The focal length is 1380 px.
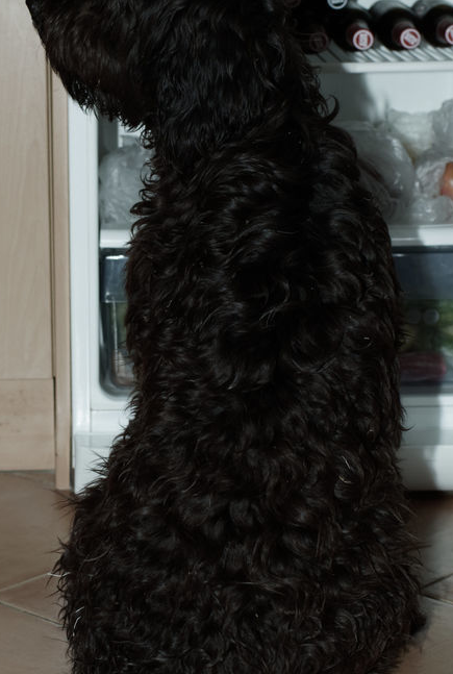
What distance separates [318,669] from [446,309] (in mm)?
1265

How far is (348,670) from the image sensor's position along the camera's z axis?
1899 millimetres

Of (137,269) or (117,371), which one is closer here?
(137,269)

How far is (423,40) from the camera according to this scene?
2.91 m

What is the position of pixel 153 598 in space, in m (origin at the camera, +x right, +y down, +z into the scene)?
(-0.10, 0.34, 1.81)

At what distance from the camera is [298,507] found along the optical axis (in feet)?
5.80

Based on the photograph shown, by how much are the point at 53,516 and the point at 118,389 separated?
302 millimetres

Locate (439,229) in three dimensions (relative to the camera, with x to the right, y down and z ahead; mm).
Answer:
(434, -218, 2795)

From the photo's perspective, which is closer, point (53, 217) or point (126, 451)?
point (126, 451)

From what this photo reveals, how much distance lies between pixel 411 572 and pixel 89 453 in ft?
3.15

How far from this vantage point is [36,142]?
278cm

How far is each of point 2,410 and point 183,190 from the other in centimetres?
124

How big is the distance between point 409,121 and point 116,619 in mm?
1593

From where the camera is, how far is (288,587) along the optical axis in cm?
177

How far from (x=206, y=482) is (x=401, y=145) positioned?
1326mm

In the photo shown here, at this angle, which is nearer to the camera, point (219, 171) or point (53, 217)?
point (219, 171)

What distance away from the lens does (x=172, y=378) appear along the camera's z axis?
1.79m

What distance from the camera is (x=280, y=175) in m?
1.73

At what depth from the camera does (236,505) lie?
1.76m

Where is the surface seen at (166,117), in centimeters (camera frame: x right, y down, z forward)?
(-8, -29, 179)

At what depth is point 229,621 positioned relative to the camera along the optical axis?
1.78 meters
